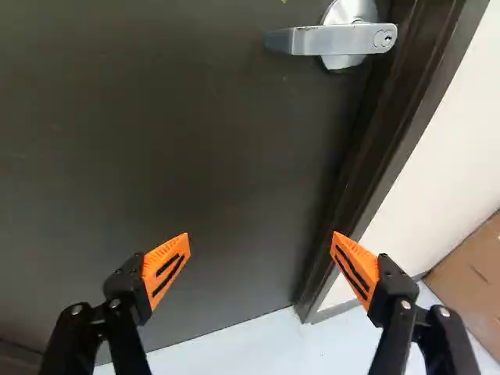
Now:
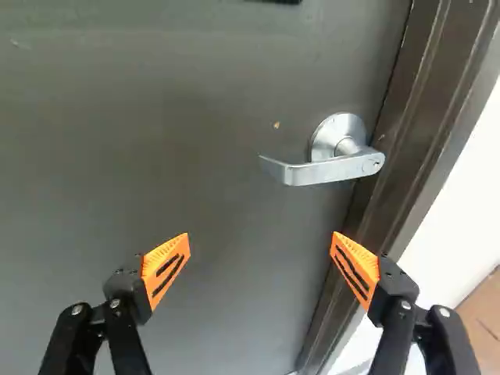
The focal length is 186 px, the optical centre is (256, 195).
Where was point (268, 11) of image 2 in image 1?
out of view
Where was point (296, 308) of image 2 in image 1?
[294, 242]
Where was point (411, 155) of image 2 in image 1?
[423, 42]
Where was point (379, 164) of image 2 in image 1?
[391, 39]
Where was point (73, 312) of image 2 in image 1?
on the gripper
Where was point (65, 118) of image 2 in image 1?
out of view
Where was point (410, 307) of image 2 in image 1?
on the gripper
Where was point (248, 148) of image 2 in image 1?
[250, 27]
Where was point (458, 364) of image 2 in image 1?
on the gripper
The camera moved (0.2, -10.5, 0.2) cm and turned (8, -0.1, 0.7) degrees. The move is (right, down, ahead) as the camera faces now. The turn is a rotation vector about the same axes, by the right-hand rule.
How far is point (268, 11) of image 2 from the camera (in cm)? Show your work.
In image 1: out of view, so can't triangulate
Estimated depth ≈ 17.6 cm
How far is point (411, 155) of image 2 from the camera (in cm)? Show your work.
In image 1: (423, 42)
Lens distortion: too large to triangulate
Estimated depth ≈ 24.0 cm
